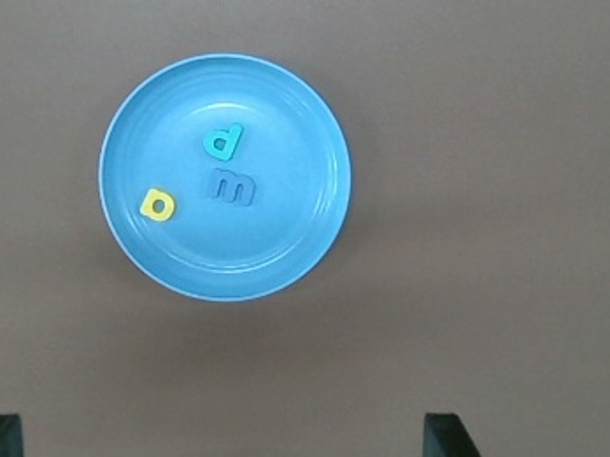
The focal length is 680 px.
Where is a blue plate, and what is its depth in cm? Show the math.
Pixel: (225, 177)
Endpoints: (100, 177), (349, 177)
Size in the image = 349 - 100 = 249 px
Real size ~ 19.6 cm
Distance from the camera = focal length * real size / size in the image = 680 * 19.6 / 249 = 53.5 cm
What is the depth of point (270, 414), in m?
0.589
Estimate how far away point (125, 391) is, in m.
0.584
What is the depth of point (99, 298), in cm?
57.1
